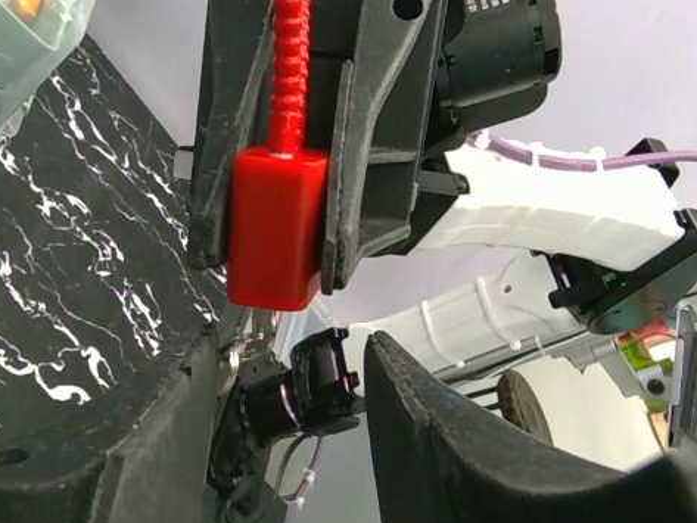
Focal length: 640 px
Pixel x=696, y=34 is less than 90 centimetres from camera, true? yes
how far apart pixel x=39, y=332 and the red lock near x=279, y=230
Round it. 42 centimetres
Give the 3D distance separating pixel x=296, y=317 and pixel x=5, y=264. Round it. 43 centimetres
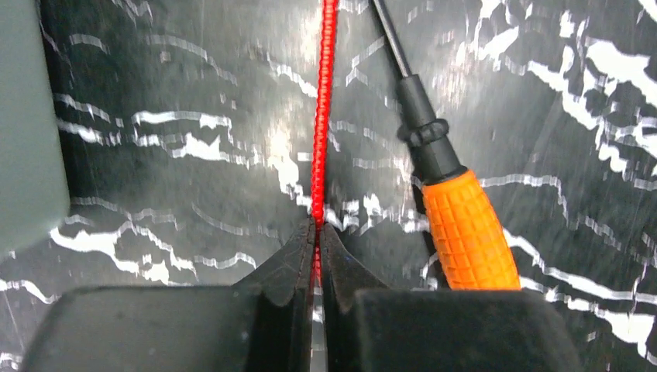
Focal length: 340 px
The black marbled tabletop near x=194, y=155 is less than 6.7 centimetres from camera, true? no
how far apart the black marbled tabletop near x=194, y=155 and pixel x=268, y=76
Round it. 5 centimetres
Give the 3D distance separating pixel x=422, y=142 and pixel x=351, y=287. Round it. 7 centimetres
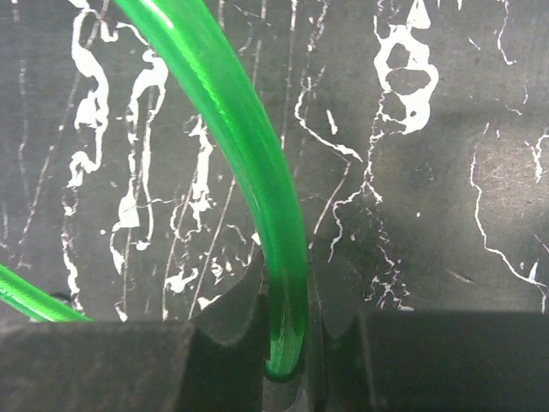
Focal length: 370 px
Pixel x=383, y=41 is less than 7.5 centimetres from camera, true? no
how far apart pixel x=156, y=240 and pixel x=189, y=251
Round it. 2 centimetres
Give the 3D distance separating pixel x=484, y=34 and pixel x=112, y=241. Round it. 21 centimetres
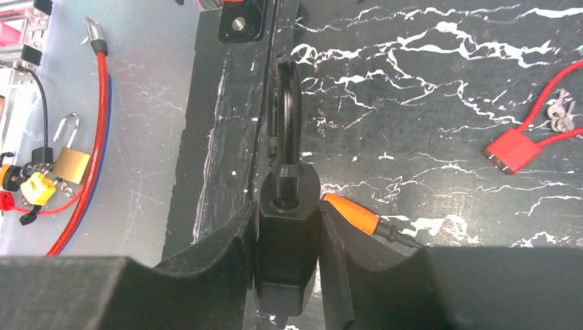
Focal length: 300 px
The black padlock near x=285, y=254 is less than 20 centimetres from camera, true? yes
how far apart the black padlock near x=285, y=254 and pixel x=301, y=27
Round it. 36 centimetres
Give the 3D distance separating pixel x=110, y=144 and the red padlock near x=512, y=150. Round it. 54 centimetres
